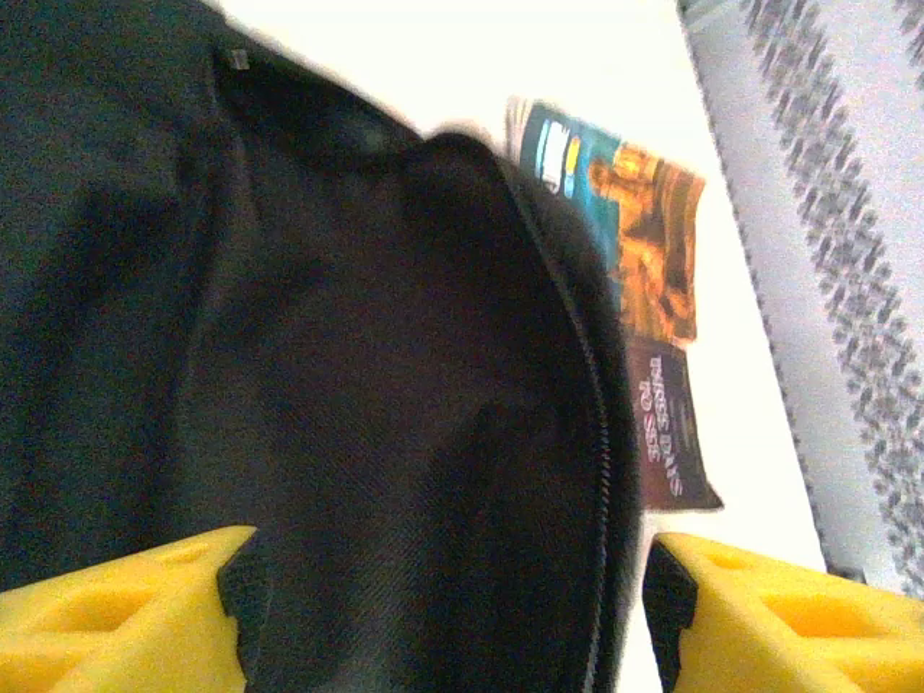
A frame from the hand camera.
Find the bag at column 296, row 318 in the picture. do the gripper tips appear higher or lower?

In the picture, the gripper tips appear lower than the bag at column 296, row 318.

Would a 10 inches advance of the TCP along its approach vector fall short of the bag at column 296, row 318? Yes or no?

no

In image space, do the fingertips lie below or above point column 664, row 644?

The fingertips appear above point column 664, row 644 in the photo.

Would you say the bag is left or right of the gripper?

From what I can see, left.

